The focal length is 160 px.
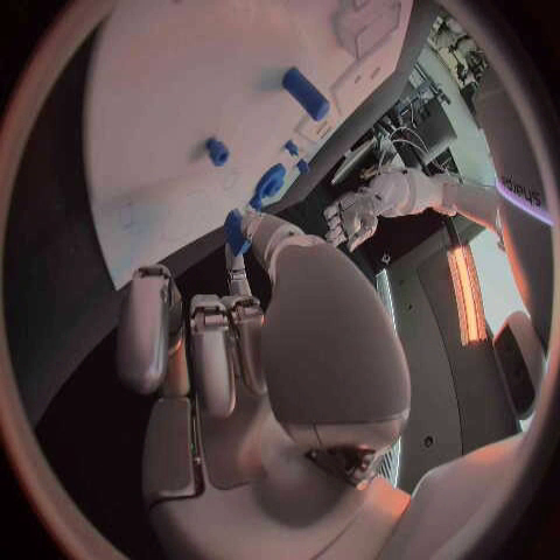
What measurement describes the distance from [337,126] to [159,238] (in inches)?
13.70

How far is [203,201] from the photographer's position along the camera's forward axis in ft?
0.511

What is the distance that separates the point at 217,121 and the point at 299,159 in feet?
0.771

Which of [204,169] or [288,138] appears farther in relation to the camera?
[288,138]

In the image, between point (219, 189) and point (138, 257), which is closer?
point (138, 257)

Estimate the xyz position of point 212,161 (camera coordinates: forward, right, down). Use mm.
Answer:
(89, -42, -64)

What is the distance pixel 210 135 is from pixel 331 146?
39.1 cm

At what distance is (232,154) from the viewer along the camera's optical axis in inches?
4.95

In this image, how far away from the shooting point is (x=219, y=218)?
0.732 ft

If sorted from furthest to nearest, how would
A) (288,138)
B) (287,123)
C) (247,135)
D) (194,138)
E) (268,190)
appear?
(268,190) → (288,138) → (287,123) → (247,135) → (194,138)

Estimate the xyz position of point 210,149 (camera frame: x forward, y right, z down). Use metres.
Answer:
(0.086, -0.043, -0.070)

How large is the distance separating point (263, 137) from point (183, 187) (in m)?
0.090

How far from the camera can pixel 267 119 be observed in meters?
0.115

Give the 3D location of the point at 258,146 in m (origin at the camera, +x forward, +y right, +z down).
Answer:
(0.148, -0.019, -0.118)

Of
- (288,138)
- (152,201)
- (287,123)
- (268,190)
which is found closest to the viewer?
(152,201)

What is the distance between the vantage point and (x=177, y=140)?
66mm

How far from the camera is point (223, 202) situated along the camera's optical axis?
7.63 inches

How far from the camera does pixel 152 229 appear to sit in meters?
0.115

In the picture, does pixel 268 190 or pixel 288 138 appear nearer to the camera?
pixel 288 138

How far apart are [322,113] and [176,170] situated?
105 millimetres

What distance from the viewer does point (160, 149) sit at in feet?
0.200

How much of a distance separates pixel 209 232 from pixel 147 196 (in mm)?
153

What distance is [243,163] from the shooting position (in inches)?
6.16
